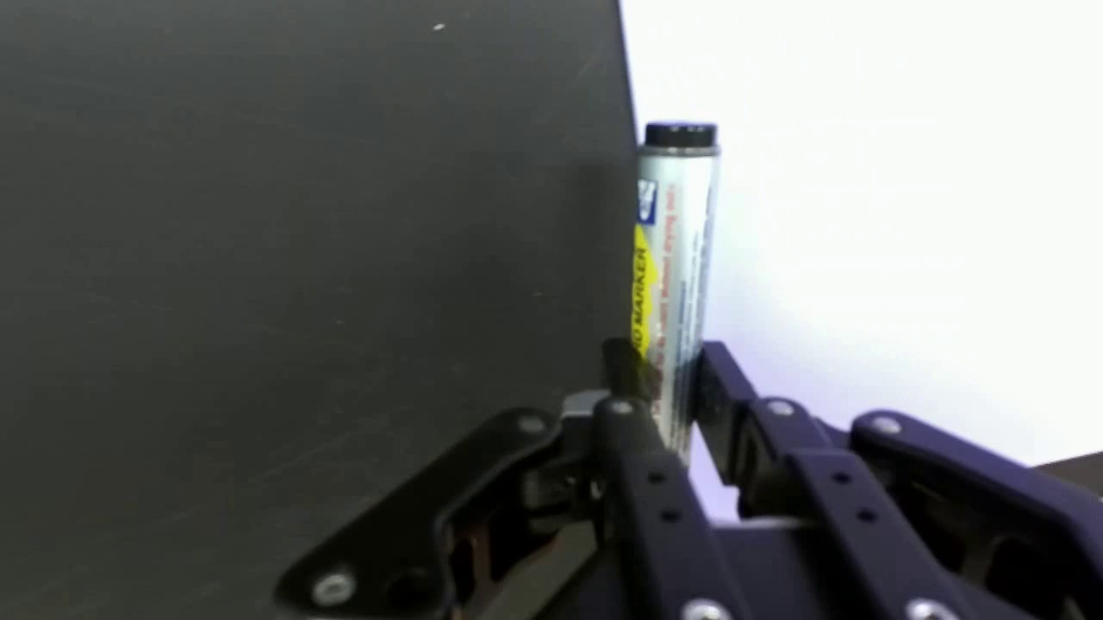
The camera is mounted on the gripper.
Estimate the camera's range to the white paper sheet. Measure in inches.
approximately 8 inches
